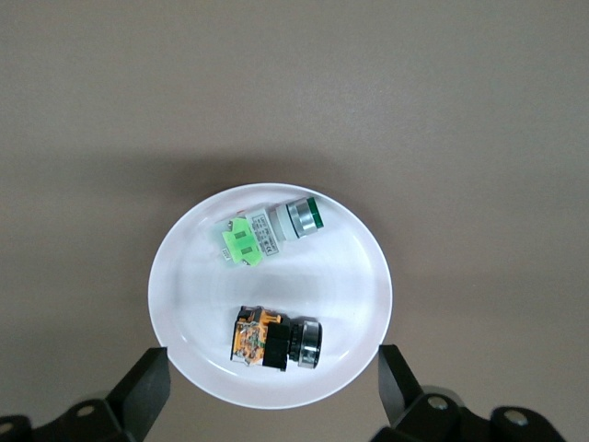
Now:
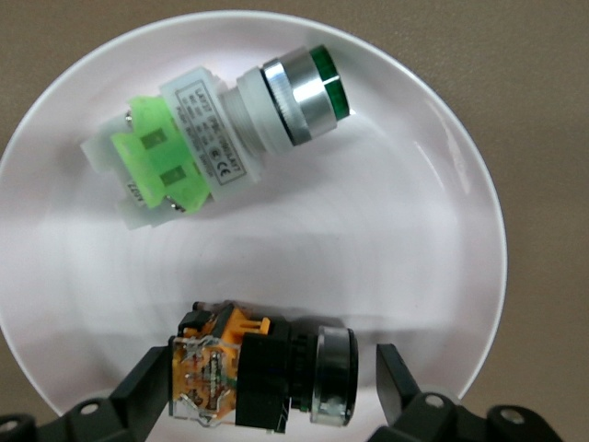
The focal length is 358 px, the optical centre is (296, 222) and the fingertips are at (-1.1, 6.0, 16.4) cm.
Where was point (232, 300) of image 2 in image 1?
[261, 306]
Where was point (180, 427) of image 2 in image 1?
[235, 366]
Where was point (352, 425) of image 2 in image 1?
[317, 368]
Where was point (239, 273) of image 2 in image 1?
[266, 292]
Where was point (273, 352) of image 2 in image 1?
[282, 331]
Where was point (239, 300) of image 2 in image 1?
[264, 306]
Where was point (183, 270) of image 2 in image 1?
[238, 289]
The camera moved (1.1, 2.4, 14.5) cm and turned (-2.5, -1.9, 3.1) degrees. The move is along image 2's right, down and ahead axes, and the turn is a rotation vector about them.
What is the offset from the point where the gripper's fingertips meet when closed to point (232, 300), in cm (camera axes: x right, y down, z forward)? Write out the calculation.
Same point in image 1: (261, 306)
Lens distortion: small
Corrected for the turn = (261, 306) rotated by (2.5, 1.9, -3.1) degrees = (277, 291)
Disparity in x = 277 − 232 = 45 px
Pixels from centre = 277 − 296 = -19 px
Depth = (focal length × move right − pixels from centre × move ahead) / disparity = (358 × 1.1 − (-19) × 14.5) / 45 = (393.8 − (-275.5)) / 45 = 669.3 / 45 = 14.9 cm
Right of the camera = (x − centre x) × depth / focal length = (232 − 296) × 14.9 / 358 = -2.7 cm
Down from the camera = (y − centre y) × depth / focal length = (300 − 222) × 14.9 / 358 = 3.2 cm
From the fingertips = (right, down, depth) − fingertips = (-2.7, 3.2, 14.9) − (-1.1, 6.0, 16.4) = (-1.6, -2.8, -1.5) cm
Between the fingers? no
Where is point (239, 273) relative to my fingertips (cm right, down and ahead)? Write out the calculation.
Same point in image 1: (266, 292)
Lens distortion: small
Corrected for the turn = (266, 292) rotated by (2.5, 1.9, -3.1) degrees = (281, 277)
Disparity in x = 281 − 239 = 42 px
Pixels from centre = 281 − 296 = -15 px
Depth = (focal length × move right − pixels from centre × move ahead) / disparity = (358 × 1.1 − (-15) × 14.5) / 42 = (393.8 − (-217.5)) / 42 = 611.3 / 42 = 14.6 cm
Right of the camera = (x − centre x) × depth / focal length = (239 − 296) × 14.6 / 358 = -2.3 cm
Down from the camera = (y − centre y) × depth / focal length = (273 − 222) × 14.6 / 358 = 2.1 cm
From the fingertips = (right, down, depth) − fingertips = (-2.3, 2.1, 14.6) − (-1.1, 6.0, 16.4) = (-1.2, -3.9, -1.8) cm
Between the fingers? no
